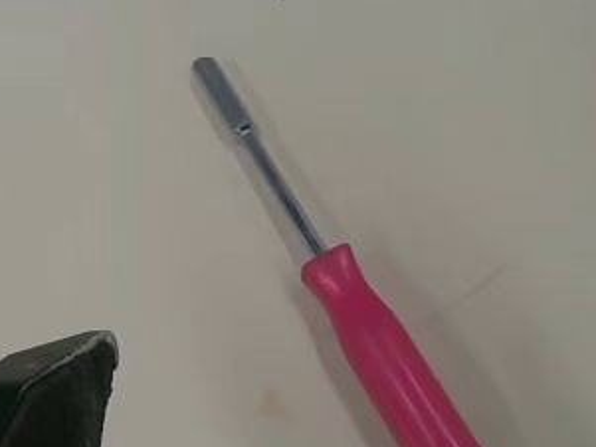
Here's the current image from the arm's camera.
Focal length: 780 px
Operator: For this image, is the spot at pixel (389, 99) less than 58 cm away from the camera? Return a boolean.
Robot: true
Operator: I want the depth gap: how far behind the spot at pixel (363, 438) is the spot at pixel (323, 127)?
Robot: about 4.0 cm
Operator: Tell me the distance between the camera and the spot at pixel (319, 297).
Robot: about 24.8 cm
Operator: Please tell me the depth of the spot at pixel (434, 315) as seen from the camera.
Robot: about 26.0 cm
